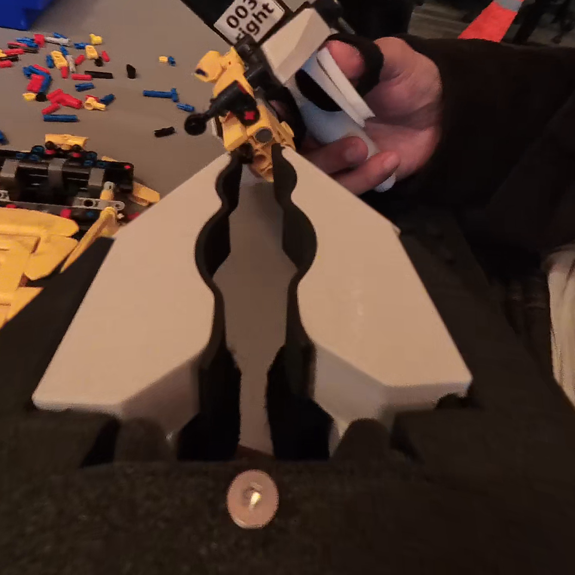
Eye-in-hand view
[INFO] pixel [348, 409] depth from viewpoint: 75 millimetres
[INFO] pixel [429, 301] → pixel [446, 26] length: 3523 millimetres
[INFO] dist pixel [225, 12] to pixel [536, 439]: 278 millimetres
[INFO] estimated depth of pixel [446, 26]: 2865 millimetres
